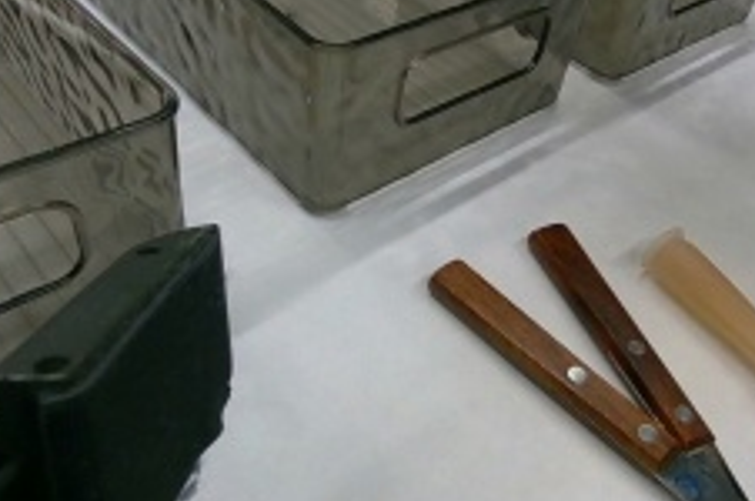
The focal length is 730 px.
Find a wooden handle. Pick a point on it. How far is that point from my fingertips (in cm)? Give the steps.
Where the fingertips would meet: at (505, 262), depth ≈ 11.4 cm
Wooden handle: at (462, 288), depth ≈ 25.3 cm
Ahead = object depth - fingertip depth = 25.3 - 11.4 = 13.9 cm
Right of the fingertips ≈ -0.3 cm
Down from the fingertips ≈ 1.8 cm
Total distance = √(ahead² + right² + down²) = √(13.9² + (-0.3)² + 1.8²) = 14.0 cm
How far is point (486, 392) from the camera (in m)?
0.236
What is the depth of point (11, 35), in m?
0.295
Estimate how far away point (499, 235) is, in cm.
28.9
